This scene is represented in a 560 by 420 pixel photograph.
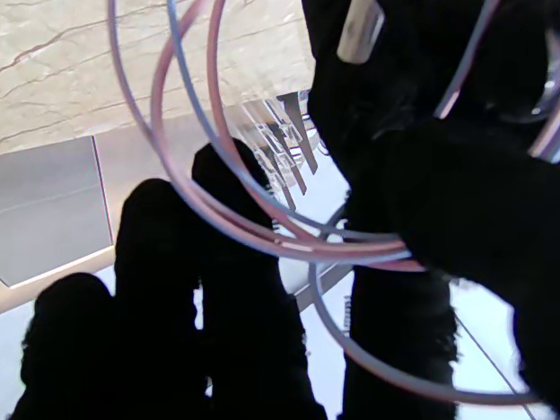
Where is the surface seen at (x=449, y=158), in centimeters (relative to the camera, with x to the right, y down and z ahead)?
(2.7, -0.8, 7.9)

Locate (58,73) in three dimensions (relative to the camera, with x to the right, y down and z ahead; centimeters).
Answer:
(-16.6, -10.3, 36.0)

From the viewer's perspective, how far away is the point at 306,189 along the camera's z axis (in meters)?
0.902

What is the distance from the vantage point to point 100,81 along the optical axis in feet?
1.329

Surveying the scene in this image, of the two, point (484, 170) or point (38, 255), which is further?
point (38, 255)

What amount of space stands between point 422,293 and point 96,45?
32.5 cm

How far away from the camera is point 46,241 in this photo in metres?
0.475

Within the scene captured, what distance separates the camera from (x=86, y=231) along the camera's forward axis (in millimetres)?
511

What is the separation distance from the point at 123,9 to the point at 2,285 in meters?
0.271

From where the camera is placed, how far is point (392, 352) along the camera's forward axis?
0.353 ft

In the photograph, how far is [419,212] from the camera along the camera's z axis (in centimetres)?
8.0

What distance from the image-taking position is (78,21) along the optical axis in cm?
31.7

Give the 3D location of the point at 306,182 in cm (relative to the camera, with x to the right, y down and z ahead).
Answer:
(4.9, -5.1, 91.8)

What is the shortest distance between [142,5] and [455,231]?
326 mm

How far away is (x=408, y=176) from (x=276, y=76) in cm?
58.0

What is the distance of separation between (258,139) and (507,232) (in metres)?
0.795

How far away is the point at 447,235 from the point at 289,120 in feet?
2.909

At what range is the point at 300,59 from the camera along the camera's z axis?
0.624 m

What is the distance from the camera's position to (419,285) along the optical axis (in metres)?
0.109
